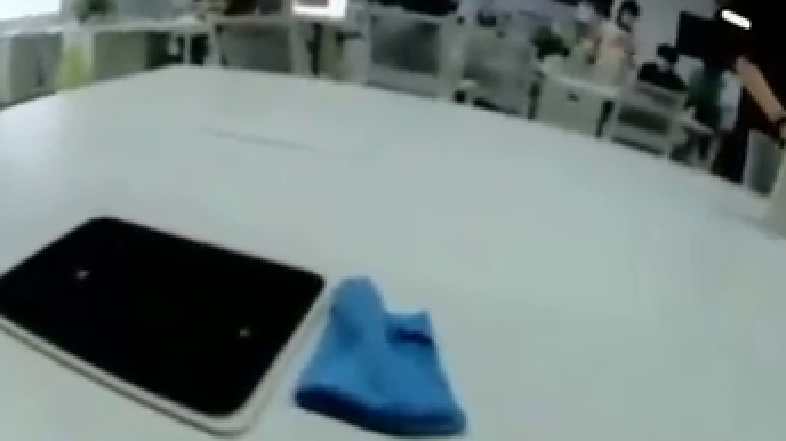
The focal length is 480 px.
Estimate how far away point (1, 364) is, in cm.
24.0
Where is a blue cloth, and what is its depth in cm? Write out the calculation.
Location: (378, 364)
Edge pixels: (319, 338), (450, 382)
Span in pixels = √((450 - 319)² + (382 - 338)²) = 138 px
Physical span ≈ 8.2 cm
Depth = focal length × physical span / span in pixels = 480 × 8.2 / 138 = 28.5 cm
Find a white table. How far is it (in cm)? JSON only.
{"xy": [565, 353], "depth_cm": 31.8}
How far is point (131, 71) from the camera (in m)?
3.941
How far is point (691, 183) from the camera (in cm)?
87.1
